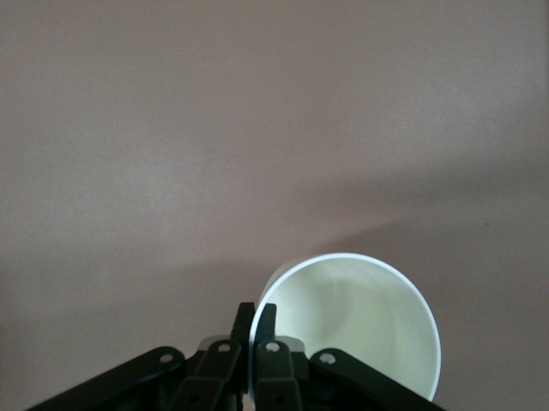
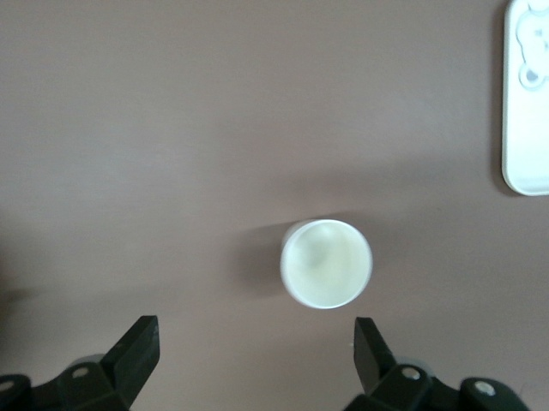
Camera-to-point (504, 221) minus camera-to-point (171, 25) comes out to 5 cm.
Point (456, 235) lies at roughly 38 cm from the camera.
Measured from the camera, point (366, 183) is 36 cm away.
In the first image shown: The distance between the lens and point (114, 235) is 29 cm.
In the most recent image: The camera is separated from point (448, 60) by 36 cm.
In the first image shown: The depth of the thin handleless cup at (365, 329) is 18 cm.
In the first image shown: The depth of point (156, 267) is 29 cm.
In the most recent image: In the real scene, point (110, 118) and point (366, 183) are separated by 28 cm, point to point.
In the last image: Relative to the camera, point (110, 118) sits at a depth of 33 cm.
